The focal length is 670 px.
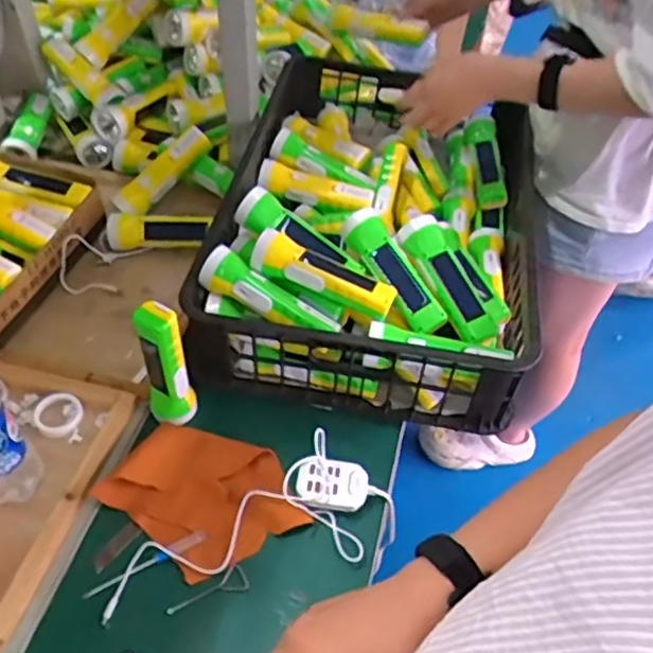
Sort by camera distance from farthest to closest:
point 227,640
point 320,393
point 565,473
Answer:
point 320,393
point 227,640
point 565,473

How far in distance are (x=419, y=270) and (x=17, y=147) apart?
694mm

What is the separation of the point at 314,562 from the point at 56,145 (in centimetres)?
87.3

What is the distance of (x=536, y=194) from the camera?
1041 millimetres

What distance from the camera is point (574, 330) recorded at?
4.037ft

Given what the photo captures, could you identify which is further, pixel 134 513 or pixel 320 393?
pixel 320 393

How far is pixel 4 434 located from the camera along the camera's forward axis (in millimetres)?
640

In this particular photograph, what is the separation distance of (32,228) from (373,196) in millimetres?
486

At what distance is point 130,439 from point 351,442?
269 millimetres

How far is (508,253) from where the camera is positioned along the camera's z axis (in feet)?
3.265

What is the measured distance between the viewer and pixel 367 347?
28.86 inches

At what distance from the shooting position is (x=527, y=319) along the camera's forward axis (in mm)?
819

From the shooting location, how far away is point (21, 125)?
1.128 m

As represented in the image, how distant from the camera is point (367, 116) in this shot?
1.224 metres

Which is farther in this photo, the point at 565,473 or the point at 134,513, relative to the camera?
the point at 134,513

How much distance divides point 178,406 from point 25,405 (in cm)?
19.2

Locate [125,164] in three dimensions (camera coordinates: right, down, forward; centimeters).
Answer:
(-33.4, -26.9, 111.2)

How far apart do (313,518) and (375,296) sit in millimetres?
253

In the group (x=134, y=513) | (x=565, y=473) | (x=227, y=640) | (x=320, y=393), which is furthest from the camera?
(x=320, y=393)

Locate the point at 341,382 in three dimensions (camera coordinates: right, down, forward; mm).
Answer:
(18, 67, 804)

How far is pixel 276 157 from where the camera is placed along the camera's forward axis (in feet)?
3.363

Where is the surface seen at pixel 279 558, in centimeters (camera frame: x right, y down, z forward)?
(-4.9, 24.0, 69.3)

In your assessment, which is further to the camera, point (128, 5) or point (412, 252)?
point (128, 5)
